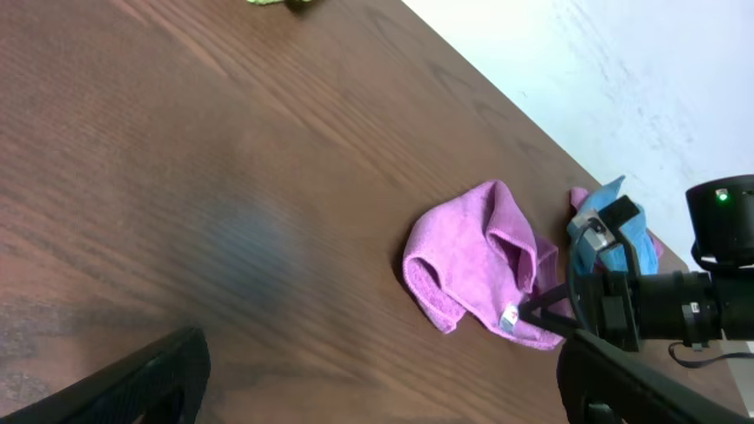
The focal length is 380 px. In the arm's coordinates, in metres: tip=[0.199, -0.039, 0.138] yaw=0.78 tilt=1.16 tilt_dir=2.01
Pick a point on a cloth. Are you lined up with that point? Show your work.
Cloth: pixel (480, 264)
Spot straight below the gripper: (195, 404)
Gap right in the picture ≈ 0.226 m
Gap up in the picture ≈ 0.140 m
Picture right, in the arm's axes = (cos(yaw), sin(yaw)) = (cos(0.78), sin(0.78)) = (0.711, 0.703)
Picture up, in the arm's axes = (-sin(yaw), cos(yaw)) = (-0.703, 0.711)
Move = gap right × picture right + gap up × picture up = 0.226 × (0.711, 0.703) + 0.140 × (-0.703, 0.711) = (0.062, 0.258) m
Goal = tip + move = (0.199, -0.039) + (0.062, 0.258) = (0.261, 0.219) m
Distance to move = √(0.062² + 0.258²) = 0.265 m
Lined up (within 0.02 m)? 0.265 ≥ 0.02, so no
